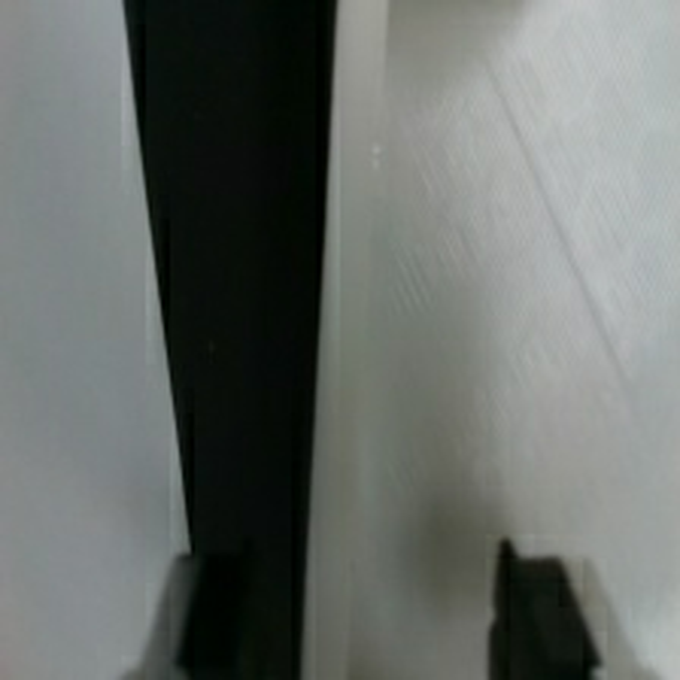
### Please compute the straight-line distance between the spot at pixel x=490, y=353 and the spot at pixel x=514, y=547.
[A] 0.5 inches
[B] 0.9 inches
[B]

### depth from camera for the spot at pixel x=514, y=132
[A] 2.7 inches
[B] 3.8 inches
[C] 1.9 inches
[B]

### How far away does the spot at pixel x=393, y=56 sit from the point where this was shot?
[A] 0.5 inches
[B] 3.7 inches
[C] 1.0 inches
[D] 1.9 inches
[B]

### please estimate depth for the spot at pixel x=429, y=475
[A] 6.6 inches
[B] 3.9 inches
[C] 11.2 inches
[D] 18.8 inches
[B]

